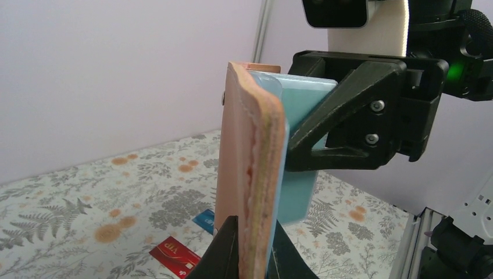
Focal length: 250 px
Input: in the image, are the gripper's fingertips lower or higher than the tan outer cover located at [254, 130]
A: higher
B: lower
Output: B
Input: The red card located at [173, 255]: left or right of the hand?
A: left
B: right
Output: A
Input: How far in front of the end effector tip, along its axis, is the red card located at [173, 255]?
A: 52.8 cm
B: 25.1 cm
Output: B
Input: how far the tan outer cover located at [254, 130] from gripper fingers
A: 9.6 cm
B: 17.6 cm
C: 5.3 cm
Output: C
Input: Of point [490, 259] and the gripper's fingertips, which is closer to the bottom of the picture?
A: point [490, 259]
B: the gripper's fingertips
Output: A
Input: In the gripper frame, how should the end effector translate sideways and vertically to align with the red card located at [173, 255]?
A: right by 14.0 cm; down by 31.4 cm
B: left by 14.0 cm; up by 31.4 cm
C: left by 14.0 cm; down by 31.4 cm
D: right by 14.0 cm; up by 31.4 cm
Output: C
